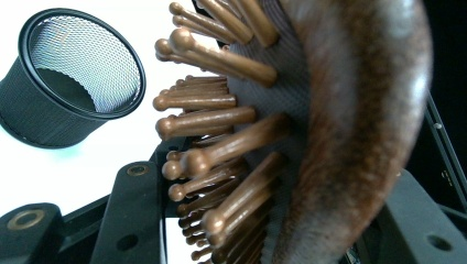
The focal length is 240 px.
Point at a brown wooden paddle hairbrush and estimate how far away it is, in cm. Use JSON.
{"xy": [322, 66], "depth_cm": 4.8}
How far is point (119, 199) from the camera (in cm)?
6.4
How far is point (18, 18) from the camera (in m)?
0.238
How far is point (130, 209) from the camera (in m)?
0.062
